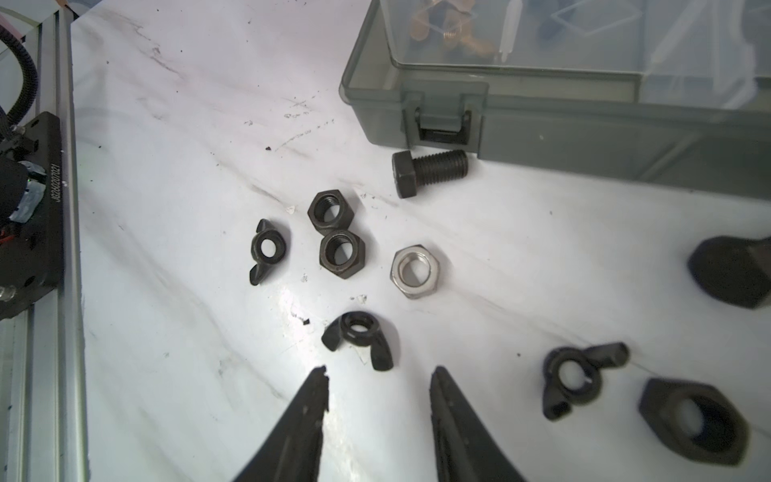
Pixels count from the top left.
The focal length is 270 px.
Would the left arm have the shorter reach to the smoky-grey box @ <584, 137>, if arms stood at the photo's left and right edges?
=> no
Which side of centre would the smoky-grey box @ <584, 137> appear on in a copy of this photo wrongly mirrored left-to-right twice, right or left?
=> right
